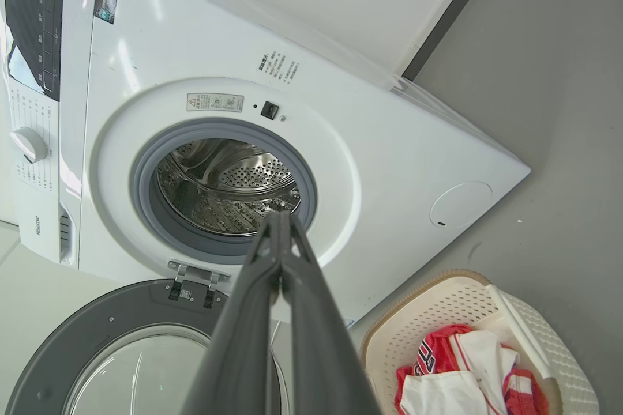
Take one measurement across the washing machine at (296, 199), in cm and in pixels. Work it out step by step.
True size: about 93.4 cm
Edge pixels: (16, 207), (504, 194)
Size in the image = sqrt((504 - 16)^2 + (207 - 194)^2) = 488 px
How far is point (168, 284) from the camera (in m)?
0.616
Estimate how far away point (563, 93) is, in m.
0.499
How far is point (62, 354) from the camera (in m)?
0.488
